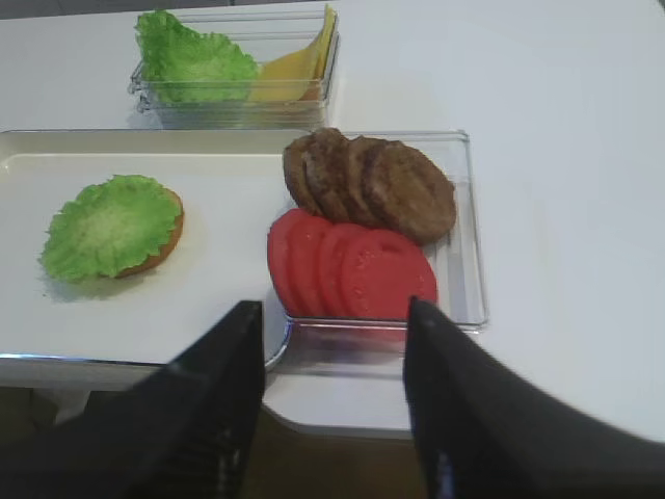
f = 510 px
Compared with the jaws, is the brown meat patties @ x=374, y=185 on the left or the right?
Right.

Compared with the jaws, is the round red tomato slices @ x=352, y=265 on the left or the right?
Right.

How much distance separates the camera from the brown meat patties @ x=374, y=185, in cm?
Approx. 38.6 centimeters.

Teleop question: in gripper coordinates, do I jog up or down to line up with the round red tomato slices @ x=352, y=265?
Down.

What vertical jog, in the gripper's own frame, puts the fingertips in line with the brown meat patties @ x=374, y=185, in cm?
4.0 centimeters down.

